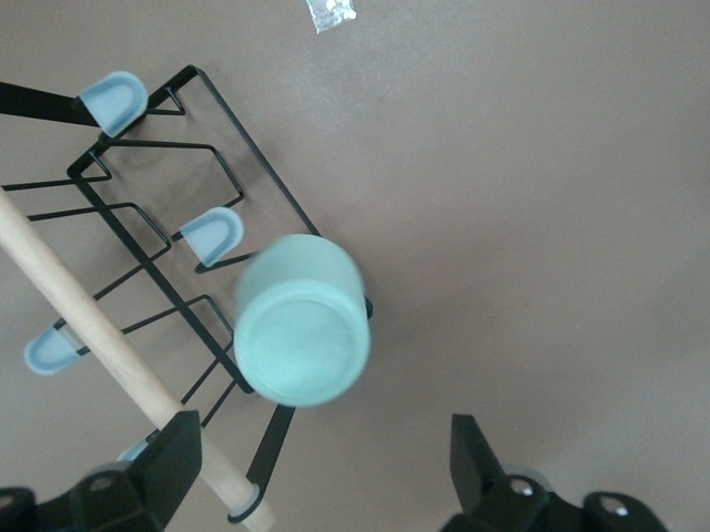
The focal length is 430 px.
**Question:** Which direction, left or right, aligns the end effector with the pale green plastic cup located at (302, 331)?
(A) left
(B) right
**Answer:** A

**Question:** Along the tool's pointing axis, how far past the tip is the pale green plastic cup located at (302, 331)?
(A) 0.7 inches
(B) 1.7 inches
(C) 1.1 inches
(D) 2.6 inches
**Answer:** B

